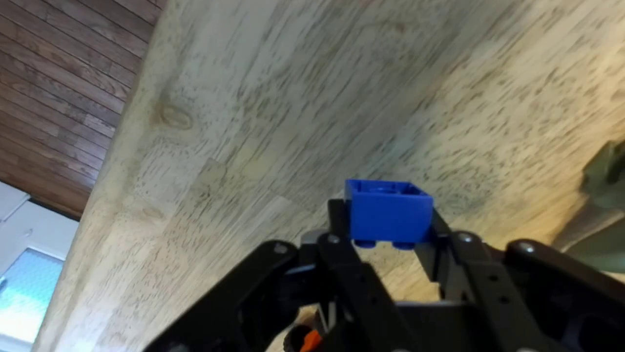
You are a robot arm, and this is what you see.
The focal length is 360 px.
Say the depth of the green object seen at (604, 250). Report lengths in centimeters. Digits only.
16.8
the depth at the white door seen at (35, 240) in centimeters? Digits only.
142.2
